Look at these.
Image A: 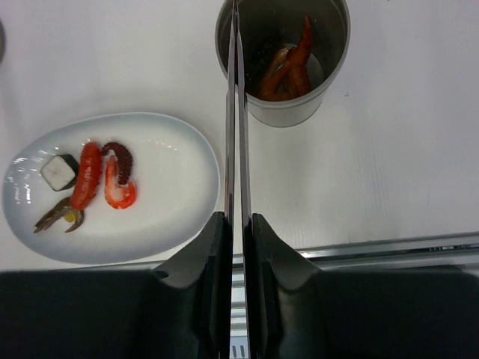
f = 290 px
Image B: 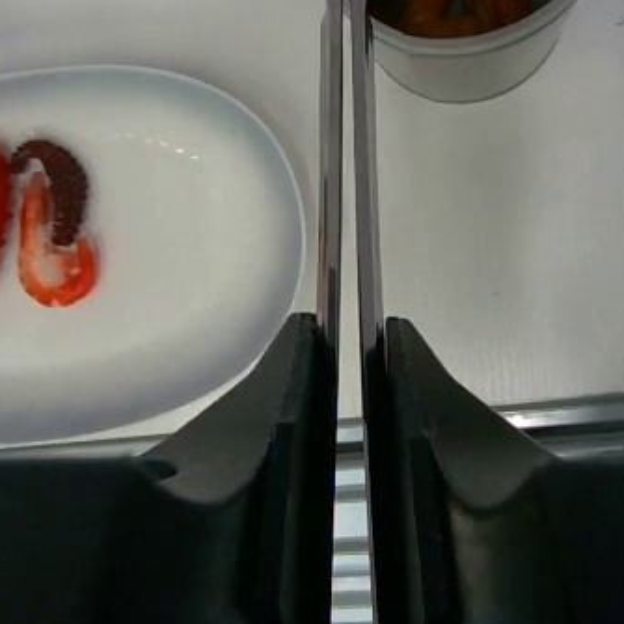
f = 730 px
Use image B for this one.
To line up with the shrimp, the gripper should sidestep left.
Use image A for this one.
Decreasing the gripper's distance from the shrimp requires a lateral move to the left.
